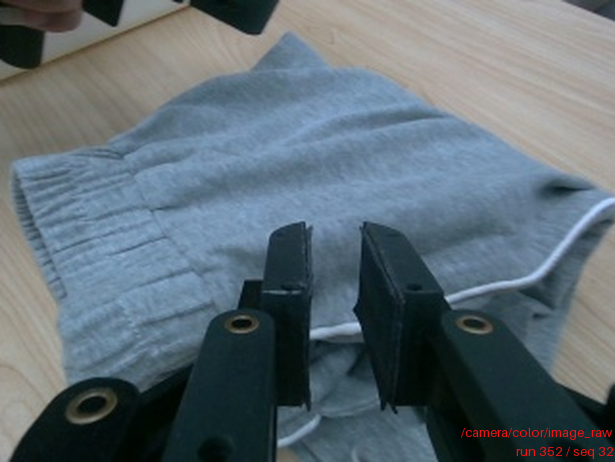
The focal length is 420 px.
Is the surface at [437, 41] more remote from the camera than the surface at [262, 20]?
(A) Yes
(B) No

(A)

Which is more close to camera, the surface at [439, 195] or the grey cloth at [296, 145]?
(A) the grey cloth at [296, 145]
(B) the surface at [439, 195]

(B)

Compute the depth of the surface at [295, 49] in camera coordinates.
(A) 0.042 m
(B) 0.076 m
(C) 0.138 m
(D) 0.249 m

(D)

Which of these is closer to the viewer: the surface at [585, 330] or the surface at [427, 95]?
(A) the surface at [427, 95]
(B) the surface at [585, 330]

(B)

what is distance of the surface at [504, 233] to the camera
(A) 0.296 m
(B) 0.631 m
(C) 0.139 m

(C)

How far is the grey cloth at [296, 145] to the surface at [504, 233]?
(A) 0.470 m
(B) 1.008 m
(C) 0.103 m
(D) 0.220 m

(C)

